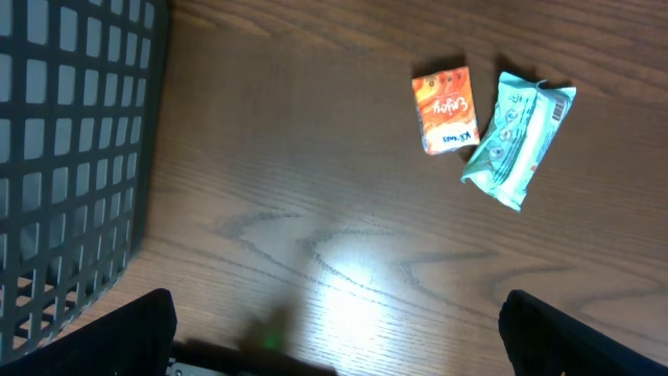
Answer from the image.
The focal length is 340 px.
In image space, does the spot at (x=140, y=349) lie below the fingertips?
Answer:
Yes.
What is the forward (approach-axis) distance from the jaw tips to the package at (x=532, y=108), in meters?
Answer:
Around 0.251m forward.
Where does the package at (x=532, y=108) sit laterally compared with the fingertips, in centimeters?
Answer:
18.7cm right, roughly.
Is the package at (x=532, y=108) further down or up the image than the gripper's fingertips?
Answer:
The package at (x=532, y=108) is further up in the image.
